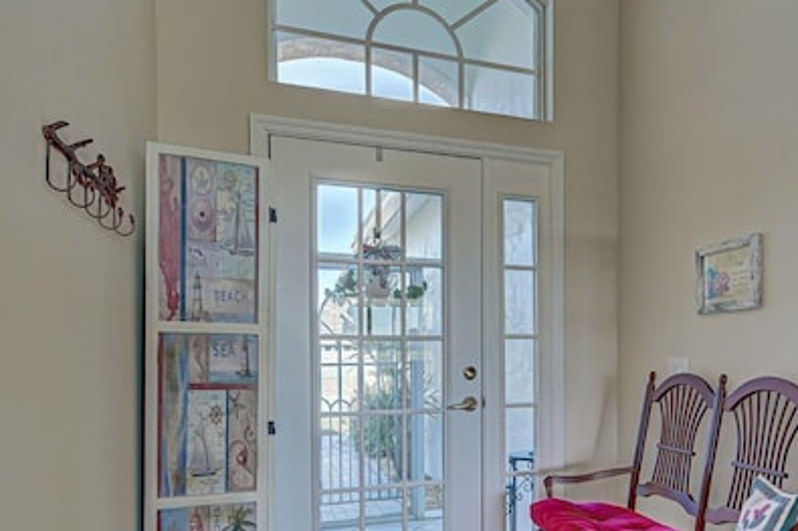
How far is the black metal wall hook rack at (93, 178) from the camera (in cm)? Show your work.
Edge pixels: (43, 125), (132, 235)
Physical size ~ 35.0 cm
Size in pixels = sqrt((132 - 43)**2 + (235 - 125)**2) = 141 px
Focal length ~ 610 px
Depth = focal length * physical size / size in pixels = 610 * 35.0 / 141 = 151.4 cm
